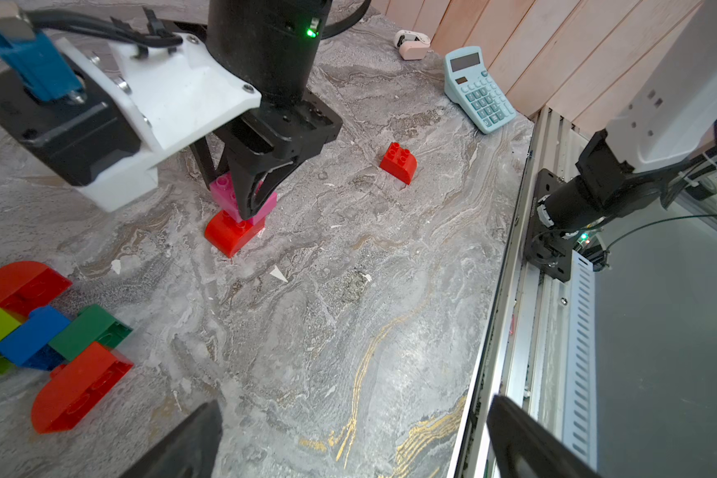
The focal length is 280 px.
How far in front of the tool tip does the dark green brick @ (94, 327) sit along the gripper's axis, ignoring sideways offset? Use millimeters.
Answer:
82
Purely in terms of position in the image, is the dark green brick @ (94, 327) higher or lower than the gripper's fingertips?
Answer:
higher
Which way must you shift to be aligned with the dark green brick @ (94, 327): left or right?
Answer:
left
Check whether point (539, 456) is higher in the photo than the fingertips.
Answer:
no
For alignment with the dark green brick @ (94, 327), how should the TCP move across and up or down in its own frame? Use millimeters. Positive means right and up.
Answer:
[-173, -37]
